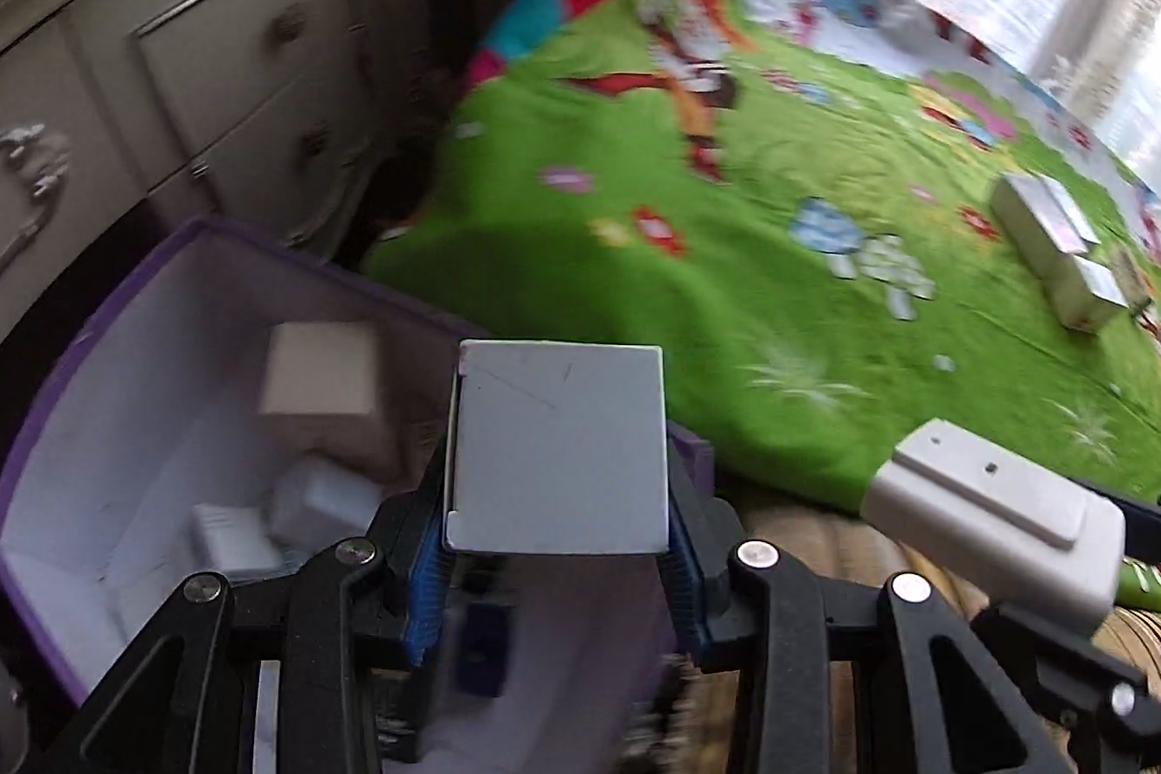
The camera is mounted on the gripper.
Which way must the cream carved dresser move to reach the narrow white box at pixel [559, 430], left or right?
Right.
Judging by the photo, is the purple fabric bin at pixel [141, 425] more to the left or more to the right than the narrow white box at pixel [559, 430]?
Left.
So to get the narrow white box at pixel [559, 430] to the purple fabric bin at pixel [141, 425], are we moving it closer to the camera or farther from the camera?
Farther.
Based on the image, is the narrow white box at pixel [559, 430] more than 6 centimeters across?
No.
